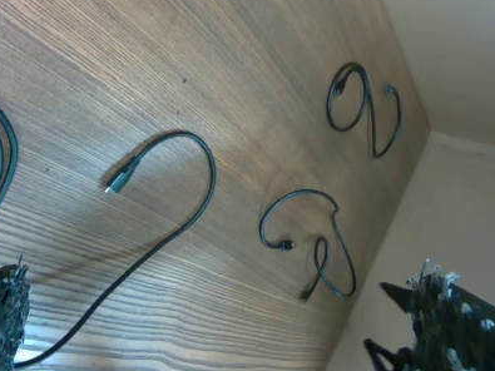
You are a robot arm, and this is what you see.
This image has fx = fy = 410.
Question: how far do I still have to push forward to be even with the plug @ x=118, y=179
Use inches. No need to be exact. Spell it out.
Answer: eleven inches

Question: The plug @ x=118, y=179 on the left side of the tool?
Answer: yep

